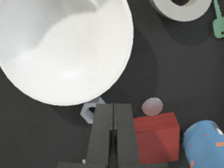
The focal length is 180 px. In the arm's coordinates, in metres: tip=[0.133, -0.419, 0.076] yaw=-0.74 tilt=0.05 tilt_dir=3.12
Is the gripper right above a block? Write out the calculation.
Block: pixel (157, 138)
Where the gripper would land: (116, 82)
Offset right in the image: about 0.046 m
Offset up in the image: about -0.050 m
Image right, in the arm's axes = (cos(yaw), sin(yaw)) = (cos(-0.74), sin(-0.74)) = (0.738, -0.674)
Image up, in the arm's axes = (-sin(yaw), cos(yaw)) = (0.674, 0.738)
Move = offset right * image right + offset up * image up = 0.046 * (0.738, -0.674) + (-0.050) * (0.674, 0.738) = (0.000, -0.068) m
New position = tip + move = (0.133, -0.419) + (0.000, -0.068) = (0.133, -0.487) m
Length of the move = sqrt(0.000^2 + (-0.068)^2) = 0.068 m
Lined up (within 0.02 m)? 0.068 >= 0.02, so no
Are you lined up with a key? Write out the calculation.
Key: pixel (220, 23)
Where the gripper would land: (116, 82)
Offset right in the image: about 0.106 m
Offset up in the image: about 0.071 m
Image right, in the arm's axes = (cos(yaw), sin(yaw)) = (cos(-0.74), sin(-0.74)) = (0.738, -0.674)
Image up, in the arm's axes = (-sin(yaw), cos(yaw)) = (0.674, 0.738)
Move = offset right * image right + offset up * image up = 0.106 * (0.738, -0.674) + 0.071 * (0.674, 0.738) = (0.126, -0.019) m
New position = tip + move = (0.133, -0.419) + (0.126, -0.019) = (0.259, -0.438) m
Length of the move = sqrt(0.126^2 + (-0.019)^2) = 0.127 m
Lined up (within 0.02 m)? 0.127 >= 0.02, so no
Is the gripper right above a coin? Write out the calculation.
Coin: pixel (152, 106)
Where the gripper would land: (116, 82)
Offset right in the image: about 0.041 m
Offset up in the image: about -0.026 m
Image right, in the arm's axes = (cos(yaw), sin(yaw)) = (cos(-0.74), sin(-0.74)) = (0.738, -0.674)
Image up, in the arm's axes = (-sin(yaw), cos(yaw)) = (0.674, 0.738)
Move = offset right * image right + offset up * image up = 0.041 * (0.738, -0.674) + (-0.026) * (0.674, 0.738) = (0.013, -0.047) m
New position = tip + move = (0.133, -0.419) + (0.013, -0.047) = (0.146, -0.466) m
Length of the move = sqrt(0.013^2 + (-0.047)^2) = 0.049 m
Lined up (within 0.02 m)? 0.049 >= 0.02, so no
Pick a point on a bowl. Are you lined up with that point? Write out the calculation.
Bowl: pixel (62, 31)
Where the gripper would land: (116, 82)
Offset right in the image: about -0.052 m
Offset up in the image: about 0.055 m
Image right, in the arm's axes = (cos(yaw), sin(yaw)) = (cos(-0.74), sin(-0.74)) = (0.738, -0.674)
Image up, in the arm's axes = (-sin(yaw), cos(yaw)) = (0.674, 0.738)
Move = offset right * image right + offset up * image up = -0.052 * (0.738, -0.674) + 0.055 * (0.674, 0.738) = (-0.001, 0.076) m
New position = tip + move = (0.133, -0.419) + (-0.001, 0.076) = (0.132, -0.343) m
Length of the move = sqrt((-0.001)^2 + 0.076^2) = 0.076 m
Lined up (within 0.02 m)? 0.076 >= 0.02, so no
